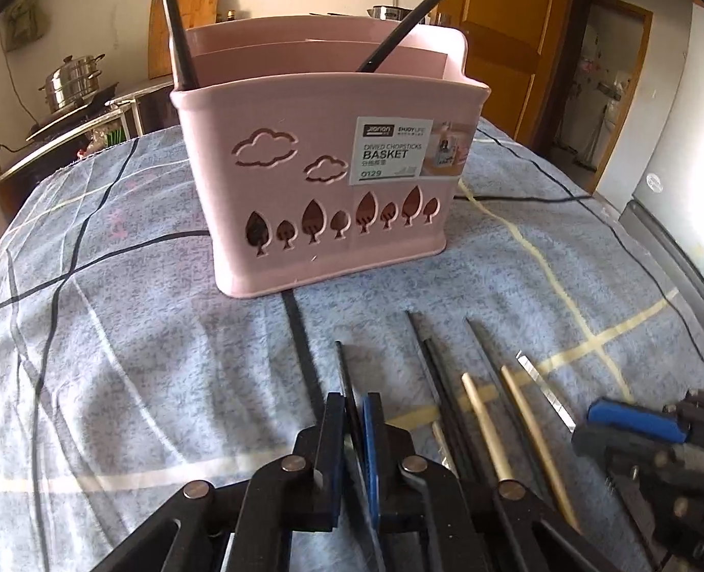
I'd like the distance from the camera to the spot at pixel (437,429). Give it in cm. Close to 11.8 centimeters.
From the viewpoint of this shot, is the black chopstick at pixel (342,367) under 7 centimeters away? No.
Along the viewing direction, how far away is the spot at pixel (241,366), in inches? It's 5.2 inches away.
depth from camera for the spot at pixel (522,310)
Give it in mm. Estimated at 166 millimeters.
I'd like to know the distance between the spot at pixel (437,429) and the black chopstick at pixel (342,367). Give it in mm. The distance is about 49 millimeters.
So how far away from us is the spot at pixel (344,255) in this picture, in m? It's about 0.174 meters away.
